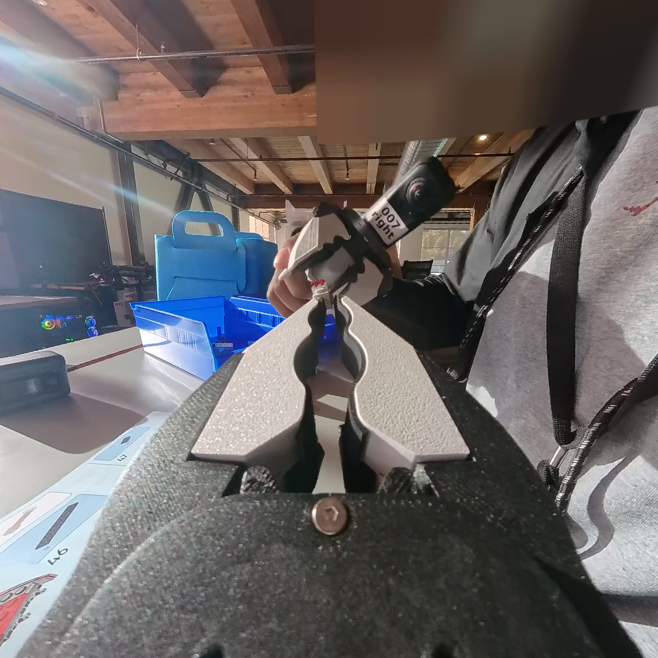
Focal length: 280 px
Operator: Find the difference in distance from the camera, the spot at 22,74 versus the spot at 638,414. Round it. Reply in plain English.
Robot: 311 cm, approximately.
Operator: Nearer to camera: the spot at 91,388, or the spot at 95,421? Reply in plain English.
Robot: The spot at 95,421, I think.
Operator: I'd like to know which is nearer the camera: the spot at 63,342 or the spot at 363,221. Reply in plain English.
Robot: The spot at 363,221 sits closer.
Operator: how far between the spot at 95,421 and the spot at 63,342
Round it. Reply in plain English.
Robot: I get 354 cm.
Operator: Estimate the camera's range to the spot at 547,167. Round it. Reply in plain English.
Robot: Estimated at 26 cm.
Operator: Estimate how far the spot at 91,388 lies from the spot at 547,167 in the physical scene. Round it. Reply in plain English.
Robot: Around 63 cm, point to point.
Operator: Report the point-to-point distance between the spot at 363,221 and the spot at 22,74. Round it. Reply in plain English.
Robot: Around 551 cm.
